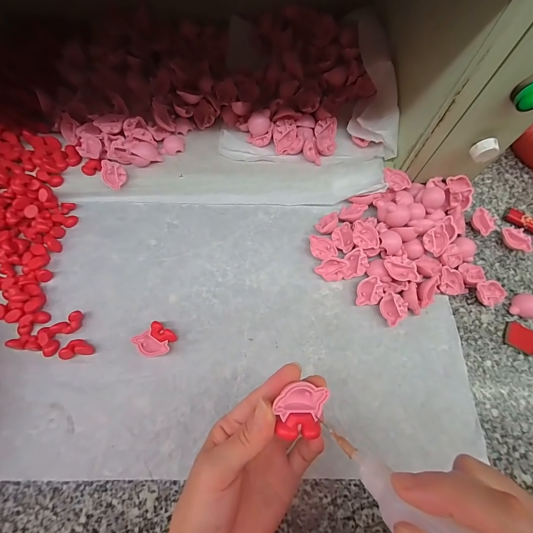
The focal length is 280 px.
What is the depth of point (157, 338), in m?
0.29
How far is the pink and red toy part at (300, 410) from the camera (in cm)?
18.5
